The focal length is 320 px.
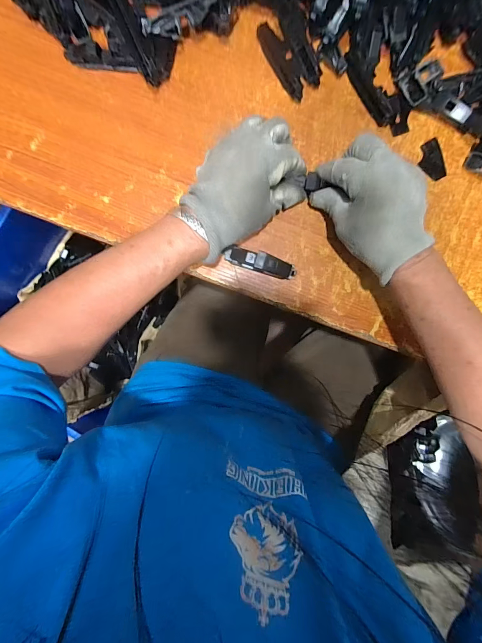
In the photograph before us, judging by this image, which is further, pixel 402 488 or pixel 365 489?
pixel 402 488

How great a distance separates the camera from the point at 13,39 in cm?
32.8

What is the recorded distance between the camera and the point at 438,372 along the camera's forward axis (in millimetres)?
288

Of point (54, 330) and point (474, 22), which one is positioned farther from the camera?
point (474, 22)

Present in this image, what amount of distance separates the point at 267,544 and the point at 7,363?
24.5cm

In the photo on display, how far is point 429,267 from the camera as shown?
0.910ft

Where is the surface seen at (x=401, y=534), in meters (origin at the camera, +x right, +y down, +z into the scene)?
(0.282, 0.374, 0.558)

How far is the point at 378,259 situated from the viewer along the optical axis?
0.947 ft

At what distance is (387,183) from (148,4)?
1.001 ft

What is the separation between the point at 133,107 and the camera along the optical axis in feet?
1.100

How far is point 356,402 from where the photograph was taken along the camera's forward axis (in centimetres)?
47.8

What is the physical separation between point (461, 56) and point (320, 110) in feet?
0.537

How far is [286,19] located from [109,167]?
0.234 m

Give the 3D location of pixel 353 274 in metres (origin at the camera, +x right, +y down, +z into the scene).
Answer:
(0.125, -0.052, 0.355)

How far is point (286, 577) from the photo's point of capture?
22.7 centimetres

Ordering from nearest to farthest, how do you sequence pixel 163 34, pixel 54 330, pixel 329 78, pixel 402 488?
pixel 54 330
pixel 163 34
pixel 329 78
pixel 402 488

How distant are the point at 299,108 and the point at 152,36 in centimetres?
16.1

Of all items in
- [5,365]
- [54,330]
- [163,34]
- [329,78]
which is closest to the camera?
[5,365]

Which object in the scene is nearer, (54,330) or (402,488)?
(54,330)

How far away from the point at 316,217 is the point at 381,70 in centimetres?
17.2

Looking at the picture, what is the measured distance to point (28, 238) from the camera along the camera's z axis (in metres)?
0.724

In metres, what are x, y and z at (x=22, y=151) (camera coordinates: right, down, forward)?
(-0.230, -0.178, 0.334)

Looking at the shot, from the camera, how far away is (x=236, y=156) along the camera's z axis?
10.98 inches
